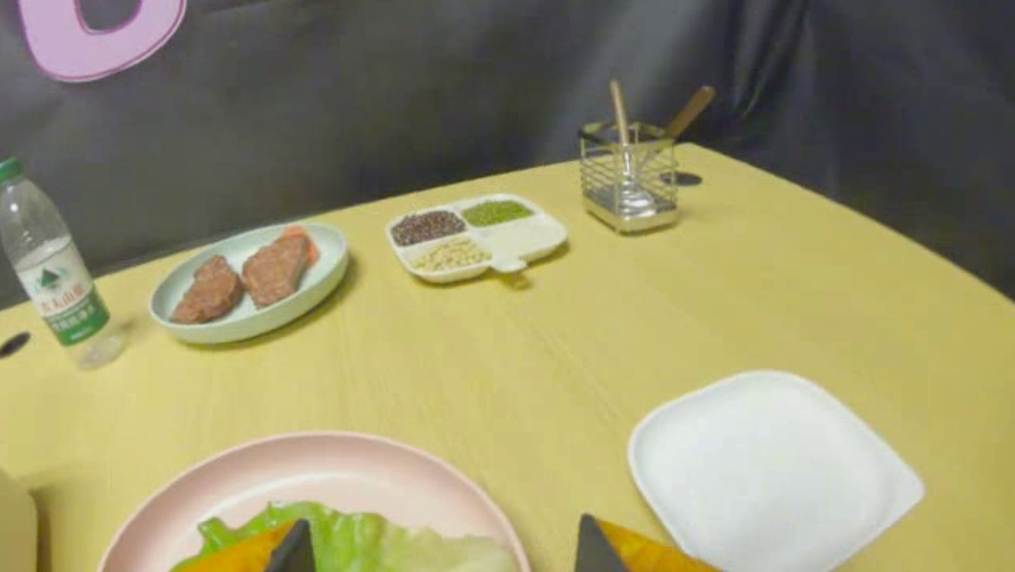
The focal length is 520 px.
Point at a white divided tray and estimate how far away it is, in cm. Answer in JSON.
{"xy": [516, 242], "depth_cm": 49.2}
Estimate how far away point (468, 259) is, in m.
0.468
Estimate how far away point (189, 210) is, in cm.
72.2
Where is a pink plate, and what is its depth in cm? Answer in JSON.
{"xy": [359, 473], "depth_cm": 25.6}
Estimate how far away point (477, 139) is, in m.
0.779
